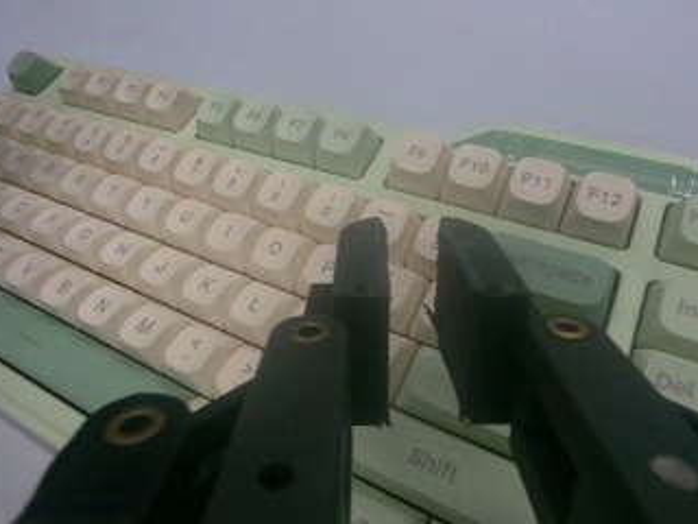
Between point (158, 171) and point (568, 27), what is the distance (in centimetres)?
21.2

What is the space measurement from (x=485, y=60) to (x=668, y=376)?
183mm

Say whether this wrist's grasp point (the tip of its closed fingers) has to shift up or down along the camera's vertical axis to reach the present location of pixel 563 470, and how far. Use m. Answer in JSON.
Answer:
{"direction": "down", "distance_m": 0.023}

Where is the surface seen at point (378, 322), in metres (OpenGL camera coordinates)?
(0.005, -0.010, -0.079)

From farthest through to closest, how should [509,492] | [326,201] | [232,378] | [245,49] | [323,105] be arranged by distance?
[245,49] > [323,105] > [326,201] > [232,378] > [509,492]

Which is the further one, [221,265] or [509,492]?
[221,265]

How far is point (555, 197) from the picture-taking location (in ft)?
0.43

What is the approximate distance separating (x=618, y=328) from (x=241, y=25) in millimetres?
283

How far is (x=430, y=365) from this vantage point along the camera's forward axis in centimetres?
11.8

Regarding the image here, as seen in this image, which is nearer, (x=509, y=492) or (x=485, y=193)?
(x=509, y=492)

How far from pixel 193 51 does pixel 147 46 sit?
1.44 inches

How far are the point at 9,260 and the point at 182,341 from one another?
0.266 feet

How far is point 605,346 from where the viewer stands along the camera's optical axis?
2.67 inches

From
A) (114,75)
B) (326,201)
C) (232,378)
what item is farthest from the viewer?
(114,75)

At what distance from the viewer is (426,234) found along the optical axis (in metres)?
0.14

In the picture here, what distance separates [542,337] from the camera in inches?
2.79

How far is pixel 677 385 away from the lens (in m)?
0.10

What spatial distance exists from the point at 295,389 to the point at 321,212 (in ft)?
0.30

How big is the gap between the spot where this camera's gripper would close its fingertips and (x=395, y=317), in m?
0.02

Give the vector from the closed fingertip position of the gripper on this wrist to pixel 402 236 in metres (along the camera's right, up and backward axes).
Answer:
(0.000, 0.014, -0.026)

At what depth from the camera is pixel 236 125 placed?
0.18m

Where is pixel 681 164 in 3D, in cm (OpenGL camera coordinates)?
(10.0, 2.9, -13.6)

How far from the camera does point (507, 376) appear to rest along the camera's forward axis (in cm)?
7.8

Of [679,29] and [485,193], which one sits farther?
[679,29]

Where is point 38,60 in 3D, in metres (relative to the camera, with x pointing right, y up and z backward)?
(-0.149, 0.097, -0.235)

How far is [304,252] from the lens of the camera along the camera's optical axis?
146 millimetres

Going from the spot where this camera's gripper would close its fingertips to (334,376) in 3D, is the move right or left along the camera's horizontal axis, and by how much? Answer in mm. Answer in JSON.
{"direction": "left", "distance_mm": 17}
